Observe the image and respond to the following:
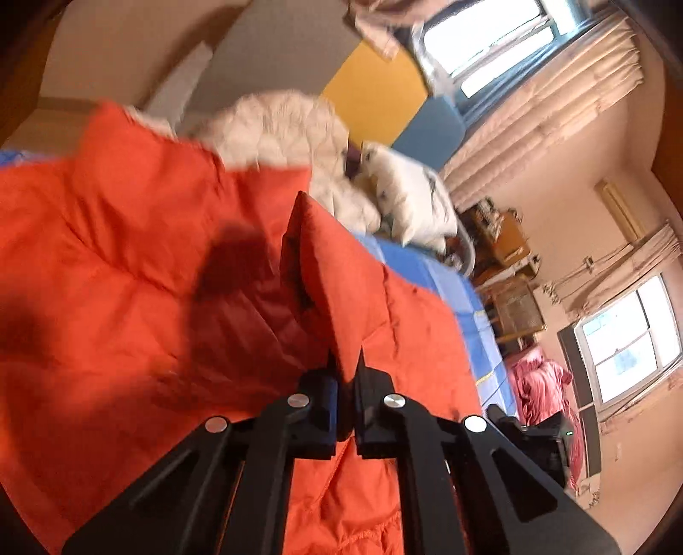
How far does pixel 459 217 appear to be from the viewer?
1.80 metres

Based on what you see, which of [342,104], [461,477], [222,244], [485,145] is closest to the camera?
[461,477]

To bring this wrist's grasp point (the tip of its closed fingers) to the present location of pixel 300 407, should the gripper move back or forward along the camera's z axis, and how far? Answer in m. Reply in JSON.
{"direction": "back", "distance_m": 0.057}

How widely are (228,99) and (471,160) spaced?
4.185ft

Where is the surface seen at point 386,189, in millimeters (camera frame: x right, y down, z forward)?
(132, -281, 715)

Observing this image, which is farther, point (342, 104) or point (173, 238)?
point (342, 104)

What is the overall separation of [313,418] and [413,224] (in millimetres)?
719

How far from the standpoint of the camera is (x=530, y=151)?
1.22 metres

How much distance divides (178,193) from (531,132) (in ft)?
5.96

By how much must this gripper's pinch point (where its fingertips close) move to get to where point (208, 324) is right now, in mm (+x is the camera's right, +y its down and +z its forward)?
(-85, -11, 24)

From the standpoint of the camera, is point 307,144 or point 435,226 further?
point 435,226

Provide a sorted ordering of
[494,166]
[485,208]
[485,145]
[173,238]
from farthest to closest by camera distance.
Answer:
[485,208]
[494,166]
[485,145]
[173,238]

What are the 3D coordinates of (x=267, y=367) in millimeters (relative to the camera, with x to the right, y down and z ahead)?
(-48, 52, 163)

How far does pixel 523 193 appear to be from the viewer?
1.87 metres

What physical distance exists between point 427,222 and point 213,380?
0.78 meters

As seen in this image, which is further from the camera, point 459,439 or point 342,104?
point 342,104

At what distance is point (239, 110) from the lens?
1.482 ft

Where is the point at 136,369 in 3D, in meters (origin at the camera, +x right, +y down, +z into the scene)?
(-0.112, 0.045, 0.108)

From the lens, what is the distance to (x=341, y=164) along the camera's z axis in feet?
2.49

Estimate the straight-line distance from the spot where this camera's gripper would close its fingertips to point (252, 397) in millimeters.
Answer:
62

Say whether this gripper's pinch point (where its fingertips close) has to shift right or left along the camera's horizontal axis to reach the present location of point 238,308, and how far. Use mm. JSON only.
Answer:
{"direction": "left", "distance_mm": 70}

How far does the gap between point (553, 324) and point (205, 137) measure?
330.3cm

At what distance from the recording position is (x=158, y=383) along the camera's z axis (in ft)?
0.38

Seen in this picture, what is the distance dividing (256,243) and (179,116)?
1.058 feet

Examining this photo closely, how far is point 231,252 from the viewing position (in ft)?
0.56

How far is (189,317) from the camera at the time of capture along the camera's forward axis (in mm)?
147

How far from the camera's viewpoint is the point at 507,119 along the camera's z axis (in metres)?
0.97
